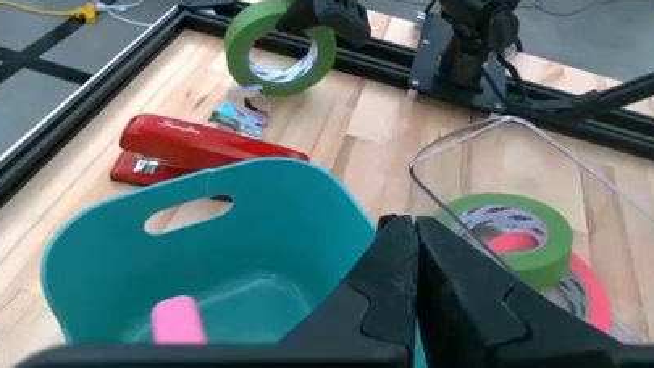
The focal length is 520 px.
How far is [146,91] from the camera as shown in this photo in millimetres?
594

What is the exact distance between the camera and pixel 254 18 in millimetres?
530

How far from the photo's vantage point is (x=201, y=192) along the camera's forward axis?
1.188 ft

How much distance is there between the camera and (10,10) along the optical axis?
2.153 metres

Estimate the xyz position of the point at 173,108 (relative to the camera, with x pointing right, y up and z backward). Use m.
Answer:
(-0.166, 0.082, -0.579)

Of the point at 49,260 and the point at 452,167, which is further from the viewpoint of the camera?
the point at 452,167

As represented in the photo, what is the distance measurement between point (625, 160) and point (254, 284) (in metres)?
0.492

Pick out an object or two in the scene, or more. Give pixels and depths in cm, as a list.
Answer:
- teal bin (196, 262): 39.7 cm

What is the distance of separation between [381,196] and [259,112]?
0.555 feet

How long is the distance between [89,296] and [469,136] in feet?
1.442

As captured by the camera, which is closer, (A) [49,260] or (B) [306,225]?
(A) [49,260]

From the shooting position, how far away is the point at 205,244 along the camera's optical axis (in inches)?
15.39

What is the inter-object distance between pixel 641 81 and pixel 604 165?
10.8 cm

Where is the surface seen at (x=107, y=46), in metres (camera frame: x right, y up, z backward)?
(-0.854, 0.542, -2.081)

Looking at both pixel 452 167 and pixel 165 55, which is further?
pixel 165 55

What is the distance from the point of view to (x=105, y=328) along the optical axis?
364 mm

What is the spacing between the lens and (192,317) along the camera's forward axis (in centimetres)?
32.4

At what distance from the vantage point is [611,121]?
65.8cm
